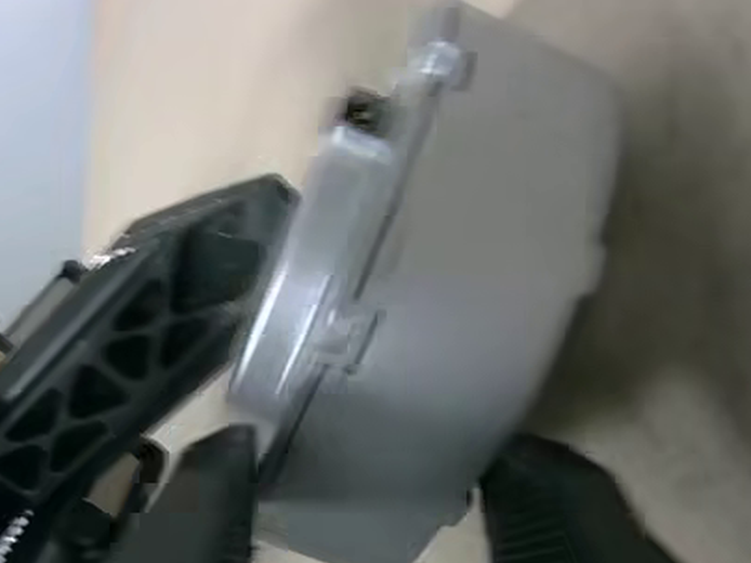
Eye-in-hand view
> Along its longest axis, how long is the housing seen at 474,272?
~6.9 centimetres.
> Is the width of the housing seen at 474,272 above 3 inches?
No.
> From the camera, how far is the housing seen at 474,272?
~7.7 centimetres.
